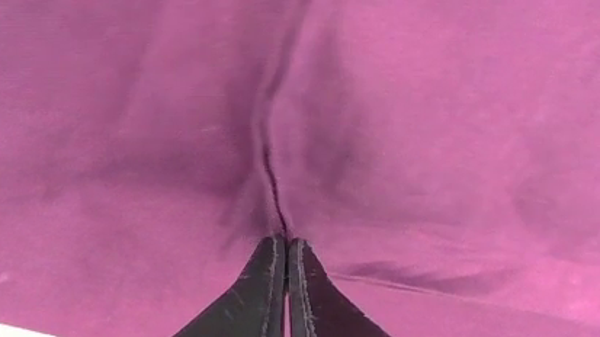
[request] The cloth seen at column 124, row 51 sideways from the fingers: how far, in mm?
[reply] 39 mm left
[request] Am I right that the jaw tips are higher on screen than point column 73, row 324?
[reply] yes
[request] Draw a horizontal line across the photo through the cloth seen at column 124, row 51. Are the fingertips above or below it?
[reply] below
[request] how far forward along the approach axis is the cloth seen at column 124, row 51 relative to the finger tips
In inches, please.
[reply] 1.2 in
